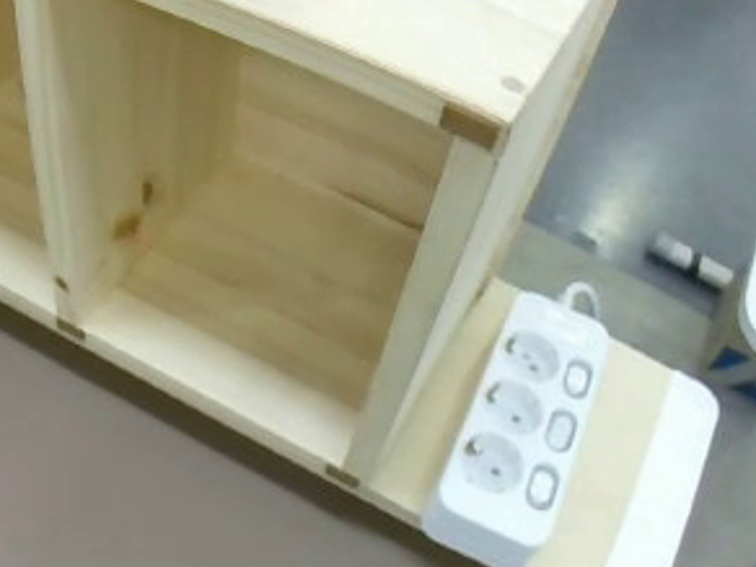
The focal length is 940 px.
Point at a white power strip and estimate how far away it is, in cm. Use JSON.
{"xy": [493, 508], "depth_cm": 51.2}
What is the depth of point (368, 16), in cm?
32.1
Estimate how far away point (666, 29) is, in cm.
260.4
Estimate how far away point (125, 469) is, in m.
0.591
